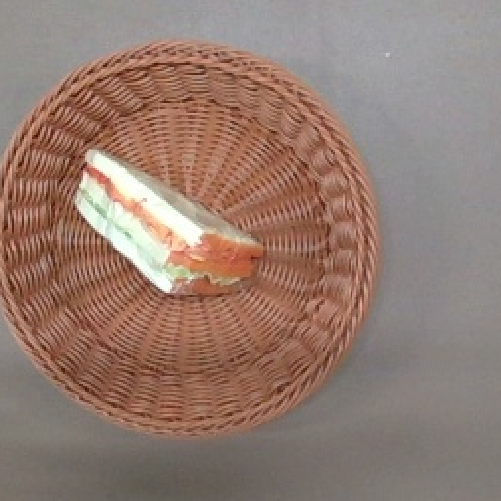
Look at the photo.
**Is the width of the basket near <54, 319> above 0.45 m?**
No.

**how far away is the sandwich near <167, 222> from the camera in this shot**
50.9 cm, roughly.

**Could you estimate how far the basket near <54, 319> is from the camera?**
Looks like 61.3 cm.

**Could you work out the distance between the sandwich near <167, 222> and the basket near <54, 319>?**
Around 16.0 cm.

